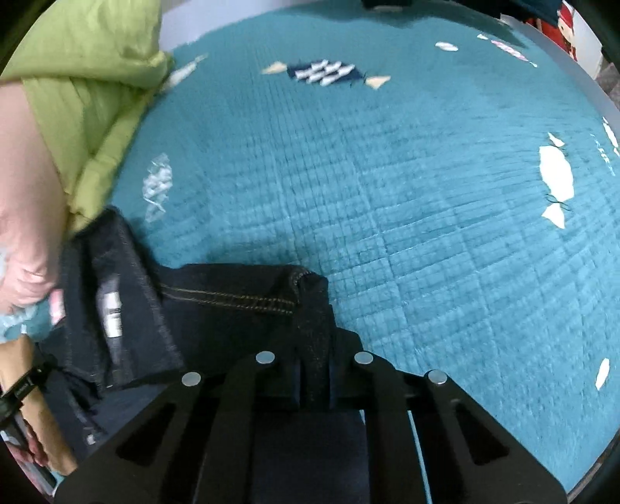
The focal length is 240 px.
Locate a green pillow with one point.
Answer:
[85,97]

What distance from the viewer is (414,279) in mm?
154

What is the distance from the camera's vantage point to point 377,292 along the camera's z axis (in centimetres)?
15.6

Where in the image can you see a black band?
[23,383]

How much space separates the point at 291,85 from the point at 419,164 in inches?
6.93

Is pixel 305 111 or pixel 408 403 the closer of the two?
pixel 408 403

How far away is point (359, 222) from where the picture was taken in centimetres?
17.2

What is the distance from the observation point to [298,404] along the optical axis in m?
0.064

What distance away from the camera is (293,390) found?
67mm

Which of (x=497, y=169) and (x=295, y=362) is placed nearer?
(x=295, y=362)

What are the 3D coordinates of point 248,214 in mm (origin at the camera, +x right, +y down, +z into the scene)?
(-49, -32, 187)

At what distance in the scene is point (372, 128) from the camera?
0.192 meters

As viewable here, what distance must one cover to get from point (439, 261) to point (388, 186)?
71 mm

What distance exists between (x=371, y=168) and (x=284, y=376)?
16.7 centimetres

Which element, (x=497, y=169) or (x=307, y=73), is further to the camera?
(x=307, y=73)

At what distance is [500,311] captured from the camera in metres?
0.130

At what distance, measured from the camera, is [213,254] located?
18.4cm

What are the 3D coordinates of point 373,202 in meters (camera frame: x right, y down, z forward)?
(0.050, -0.039, 0.175)

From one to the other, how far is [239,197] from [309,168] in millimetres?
64
